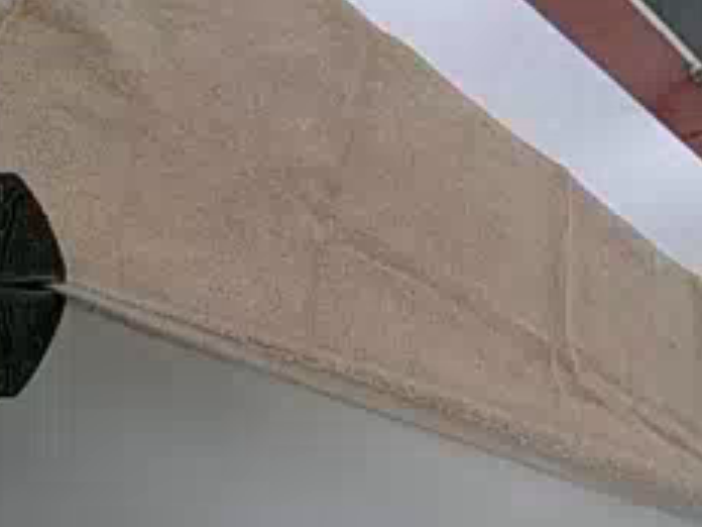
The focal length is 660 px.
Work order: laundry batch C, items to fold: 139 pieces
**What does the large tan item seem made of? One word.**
Fabric

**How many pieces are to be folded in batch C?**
Batch C has 139 pieces to fold.

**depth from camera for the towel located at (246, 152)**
32.6 cm

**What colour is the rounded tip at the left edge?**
Black

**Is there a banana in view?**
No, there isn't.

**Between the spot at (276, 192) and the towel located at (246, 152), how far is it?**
2.5 cm

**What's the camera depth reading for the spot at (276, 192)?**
33.0 cm

